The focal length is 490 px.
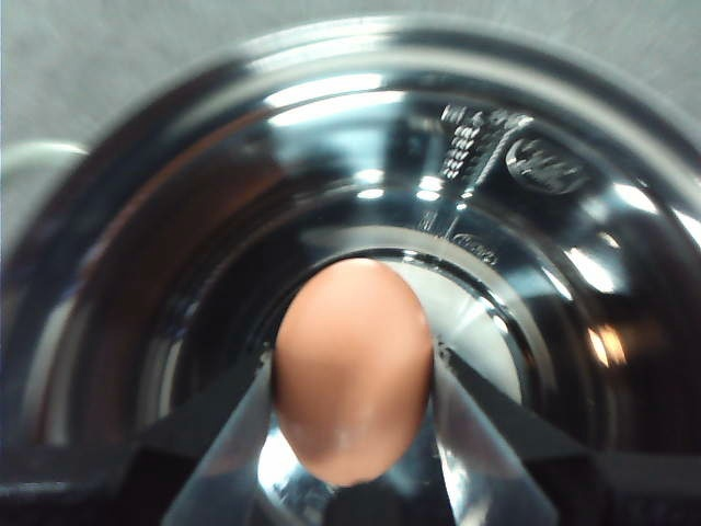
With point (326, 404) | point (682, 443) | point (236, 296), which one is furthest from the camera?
point (236, 296)

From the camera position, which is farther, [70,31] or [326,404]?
[70,31]

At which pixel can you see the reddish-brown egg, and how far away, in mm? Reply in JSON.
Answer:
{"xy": [351, 367], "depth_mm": 110}

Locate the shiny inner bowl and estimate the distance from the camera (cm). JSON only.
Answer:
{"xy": [548, 275], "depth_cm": 20.6}

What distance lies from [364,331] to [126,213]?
0.085 m

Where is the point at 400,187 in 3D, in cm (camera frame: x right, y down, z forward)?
(1.7, -3.0, 20.4)

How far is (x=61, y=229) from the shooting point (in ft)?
0.459

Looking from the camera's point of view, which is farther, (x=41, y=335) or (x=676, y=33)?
(x=676, y=33)

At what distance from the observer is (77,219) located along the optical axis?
14.2cm

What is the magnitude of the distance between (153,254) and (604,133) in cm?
14.8

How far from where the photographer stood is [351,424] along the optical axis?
109 millimetres

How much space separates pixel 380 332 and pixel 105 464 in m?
0.068

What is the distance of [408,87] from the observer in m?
0.161

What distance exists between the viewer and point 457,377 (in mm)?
111

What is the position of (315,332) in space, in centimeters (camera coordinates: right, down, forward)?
(-1.0, 1.7, 11.6)

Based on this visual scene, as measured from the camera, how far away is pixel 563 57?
156mm

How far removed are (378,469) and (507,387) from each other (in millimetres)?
137

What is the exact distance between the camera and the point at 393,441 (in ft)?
0.370

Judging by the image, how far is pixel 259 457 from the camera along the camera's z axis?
11.4 centimetres
